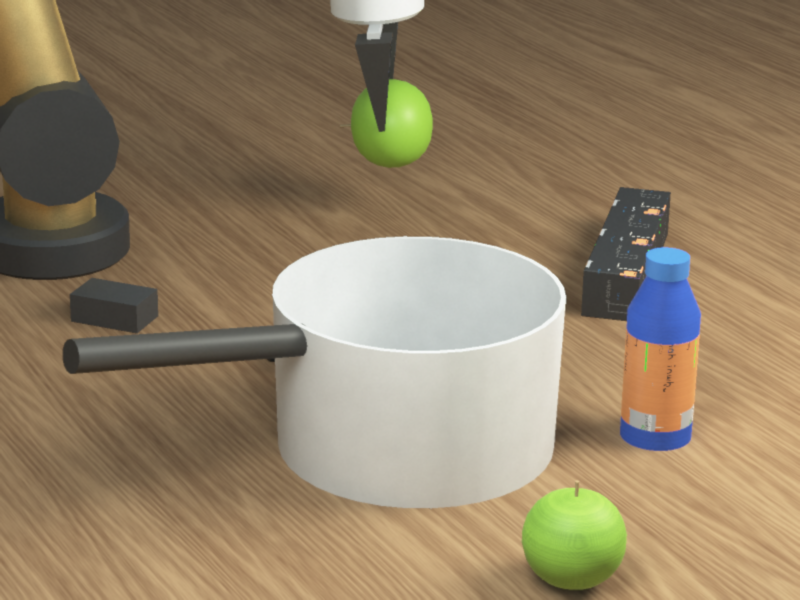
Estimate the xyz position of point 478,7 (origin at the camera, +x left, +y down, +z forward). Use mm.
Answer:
(-93, -346, 2530)

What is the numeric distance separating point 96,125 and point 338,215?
26.8 cm

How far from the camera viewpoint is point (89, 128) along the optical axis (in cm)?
172.7

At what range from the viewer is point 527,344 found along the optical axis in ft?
4.587

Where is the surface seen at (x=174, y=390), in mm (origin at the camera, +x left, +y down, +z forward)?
(166, 67, 1574)

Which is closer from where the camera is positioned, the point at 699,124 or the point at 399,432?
the point at 399,432

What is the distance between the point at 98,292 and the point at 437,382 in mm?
401

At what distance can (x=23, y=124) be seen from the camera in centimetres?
170.7

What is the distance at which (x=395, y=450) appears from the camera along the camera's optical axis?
55.12 inches

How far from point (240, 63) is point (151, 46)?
118 mm

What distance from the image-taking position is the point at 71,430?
1.512 metres

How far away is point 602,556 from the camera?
4.253 feet

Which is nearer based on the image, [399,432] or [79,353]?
[79,353]

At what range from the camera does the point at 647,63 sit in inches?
91.97

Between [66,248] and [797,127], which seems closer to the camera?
[66,248]

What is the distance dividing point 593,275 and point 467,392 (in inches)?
13.16

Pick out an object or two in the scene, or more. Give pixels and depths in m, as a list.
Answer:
- pot [391,397]: 1.384 m
- box [624,251]: 1.729 m

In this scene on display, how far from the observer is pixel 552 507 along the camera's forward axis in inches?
51.42
